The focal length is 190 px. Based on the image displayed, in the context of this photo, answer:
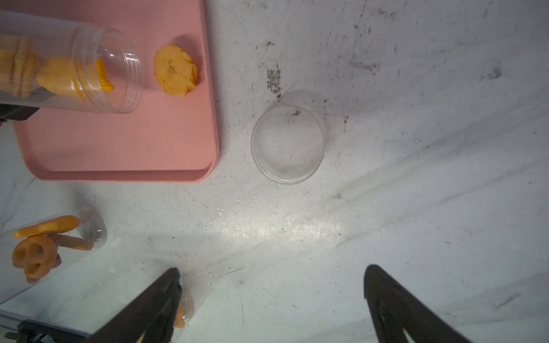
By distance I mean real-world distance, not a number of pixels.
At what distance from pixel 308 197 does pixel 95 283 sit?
1.213 feet

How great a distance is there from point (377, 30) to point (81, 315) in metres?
0.567

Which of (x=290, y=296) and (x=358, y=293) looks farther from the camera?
(x=290, y=296)

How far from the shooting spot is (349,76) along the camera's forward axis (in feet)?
0.511

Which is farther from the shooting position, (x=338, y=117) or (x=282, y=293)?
(x=282, y=293)

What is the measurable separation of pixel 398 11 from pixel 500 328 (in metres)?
0.254

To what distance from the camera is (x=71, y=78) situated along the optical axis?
0.148 meters

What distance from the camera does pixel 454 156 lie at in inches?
5.81

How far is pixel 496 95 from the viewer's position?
0.440 ft

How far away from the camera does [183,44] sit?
18.4 centimetres

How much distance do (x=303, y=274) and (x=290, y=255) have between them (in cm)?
2.3

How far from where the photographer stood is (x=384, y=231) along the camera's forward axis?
0.564 feet

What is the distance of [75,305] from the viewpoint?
13.24 inches

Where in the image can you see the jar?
[98, 68]

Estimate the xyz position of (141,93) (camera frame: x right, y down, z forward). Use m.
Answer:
(-0.140, -0.074, 0.207)

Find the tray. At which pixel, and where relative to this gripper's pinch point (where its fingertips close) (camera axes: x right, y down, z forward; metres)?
(119, 143), offset (-0.184, -0.078, 0.136)

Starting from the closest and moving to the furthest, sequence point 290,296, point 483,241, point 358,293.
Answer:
point 483,241, point 358,293, point 290,296

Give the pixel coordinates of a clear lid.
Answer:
[288, 144]

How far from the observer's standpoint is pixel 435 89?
0.143m

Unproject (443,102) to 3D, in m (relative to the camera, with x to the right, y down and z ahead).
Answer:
(0.129, -0.045, 0.143)
